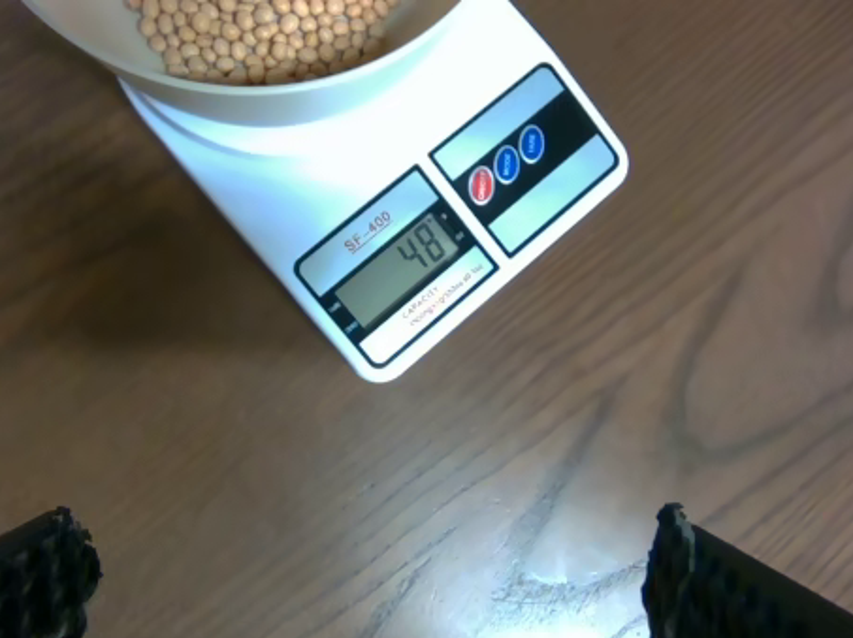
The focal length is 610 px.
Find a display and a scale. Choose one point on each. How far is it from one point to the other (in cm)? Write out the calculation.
Display: at (411, 260), depth ≈ 25.2 cm
Scale: at (398, 200), depth ≈ 25.2 cm
Offset across the image ≈ 2.5 cm
Depth offset = 25.2 - 25.2 = 0.0 cm
Total distance = sqrt(offset across the image^2 + depth offset^2) = sqrt(2.5^2 + 0.0^2) = 2.5 cm
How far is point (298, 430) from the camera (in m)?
0.26
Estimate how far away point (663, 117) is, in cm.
28.5
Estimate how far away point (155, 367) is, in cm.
25.8
